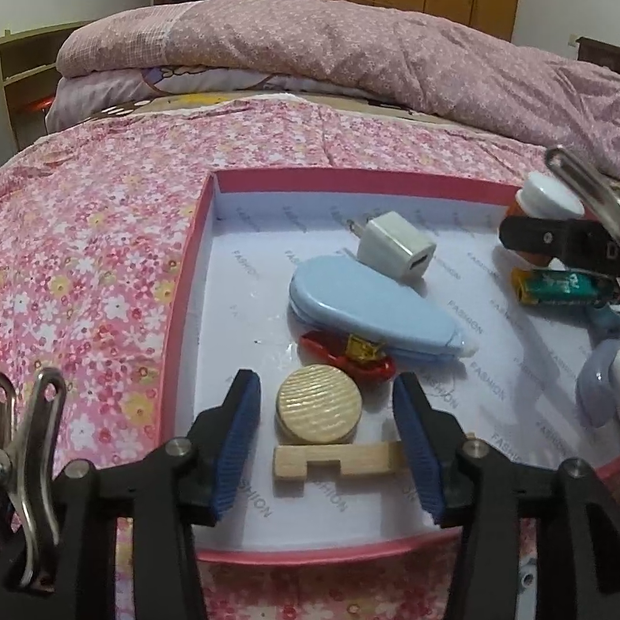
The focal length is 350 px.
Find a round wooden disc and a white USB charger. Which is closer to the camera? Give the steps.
Round wooden disc: at (319, 403), depth ≈ 12.0 cm
White USB charger: at (396, 244), depth ≈ 15.8 cm
Comparison: 12.0 < 15.8
Closer: round wooden disc
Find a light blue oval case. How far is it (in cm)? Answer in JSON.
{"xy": [372, 311], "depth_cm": 13.9}
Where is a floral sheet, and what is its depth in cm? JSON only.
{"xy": [49, 271], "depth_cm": 15.2}
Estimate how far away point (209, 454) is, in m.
0.07
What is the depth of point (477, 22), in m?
2.01
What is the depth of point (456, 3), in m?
1.91
